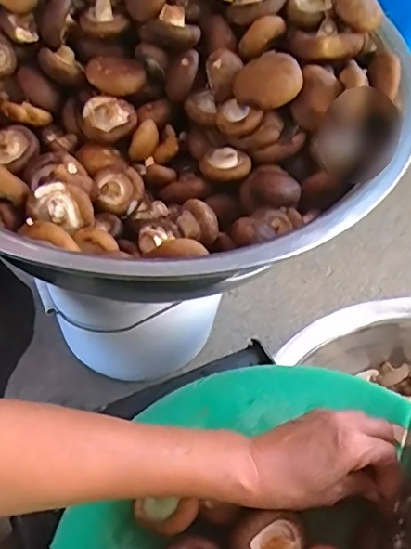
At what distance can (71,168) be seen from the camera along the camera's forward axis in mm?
522

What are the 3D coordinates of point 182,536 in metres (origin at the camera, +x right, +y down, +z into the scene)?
(-0.018, 0.203, 0.407)

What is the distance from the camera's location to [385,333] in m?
0.841

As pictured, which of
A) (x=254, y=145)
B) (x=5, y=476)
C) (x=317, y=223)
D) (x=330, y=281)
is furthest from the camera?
(x=330, y=281)

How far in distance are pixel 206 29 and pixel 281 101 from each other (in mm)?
127

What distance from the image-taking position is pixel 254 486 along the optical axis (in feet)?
1.222

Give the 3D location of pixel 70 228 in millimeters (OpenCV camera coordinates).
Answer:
(-123, -41, 501)

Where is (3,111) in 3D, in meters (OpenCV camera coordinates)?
(-0.201, -0.160, 0.559)

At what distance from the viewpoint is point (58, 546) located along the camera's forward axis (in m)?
0.408

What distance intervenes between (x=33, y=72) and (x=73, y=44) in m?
0.058

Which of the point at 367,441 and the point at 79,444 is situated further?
the point at 367,441

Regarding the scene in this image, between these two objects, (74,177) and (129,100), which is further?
(129,100)

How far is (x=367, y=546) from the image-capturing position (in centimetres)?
44.1

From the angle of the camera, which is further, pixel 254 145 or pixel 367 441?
pixel 254 145

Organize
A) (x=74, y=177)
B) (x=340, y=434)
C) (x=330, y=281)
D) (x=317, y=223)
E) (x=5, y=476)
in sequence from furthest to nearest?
(x=330, y=281) → (x=74, y=177) → (x=317, y=223) → (x=340, y=434) → (x=5, y=476)

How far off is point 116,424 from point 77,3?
44.8 centimetres

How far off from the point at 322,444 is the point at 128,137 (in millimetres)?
353

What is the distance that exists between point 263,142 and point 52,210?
22.2 cm

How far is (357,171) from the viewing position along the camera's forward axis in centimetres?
58.0

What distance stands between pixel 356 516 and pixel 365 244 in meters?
0.718

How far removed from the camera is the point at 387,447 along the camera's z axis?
0.409 m

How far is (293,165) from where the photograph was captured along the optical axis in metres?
0.595

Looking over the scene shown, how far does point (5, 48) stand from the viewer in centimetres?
55.6
